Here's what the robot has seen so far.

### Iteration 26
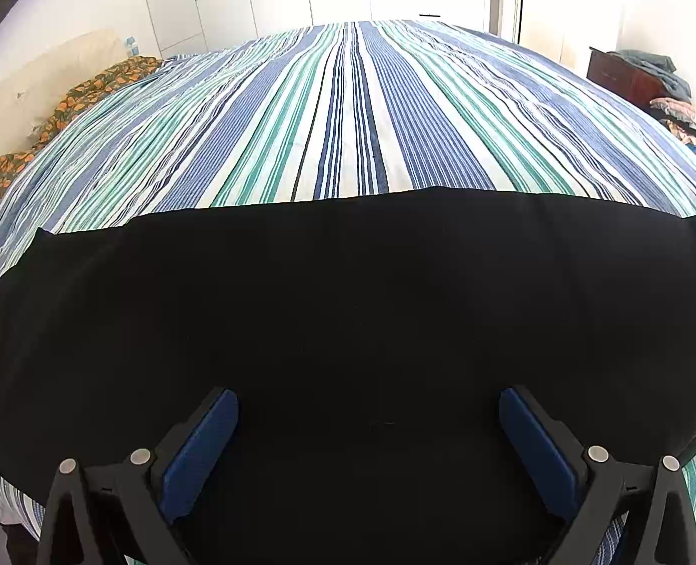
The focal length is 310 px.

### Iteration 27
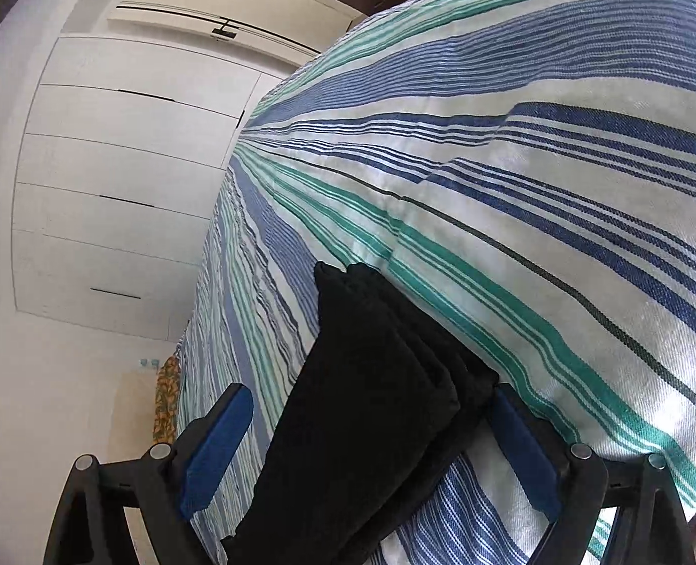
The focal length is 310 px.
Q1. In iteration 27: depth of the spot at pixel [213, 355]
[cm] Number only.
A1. 71.4

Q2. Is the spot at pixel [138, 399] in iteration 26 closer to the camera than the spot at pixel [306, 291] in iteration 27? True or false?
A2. True.

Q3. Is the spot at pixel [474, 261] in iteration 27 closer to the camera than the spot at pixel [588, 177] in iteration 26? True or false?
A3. True.

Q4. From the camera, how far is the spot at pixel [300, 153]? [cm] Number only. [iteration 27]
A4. 38.5

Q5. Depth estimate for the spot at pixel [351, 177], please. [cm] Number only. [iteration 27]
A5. 24.6

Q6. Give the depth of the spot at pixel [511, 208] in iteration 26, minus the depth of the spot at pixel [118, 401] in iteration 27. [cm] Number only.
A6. -127.0

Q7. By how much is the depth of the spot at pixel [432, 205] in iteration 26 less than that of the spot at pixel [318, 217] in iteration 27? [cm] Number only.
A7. 13.4

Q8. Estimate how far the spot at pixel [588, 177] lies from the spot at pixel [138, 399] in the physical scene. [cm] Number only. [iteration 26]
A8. 31.3

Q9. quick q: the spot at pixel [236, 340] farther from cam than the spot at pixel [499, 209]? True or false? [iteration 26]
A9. False.

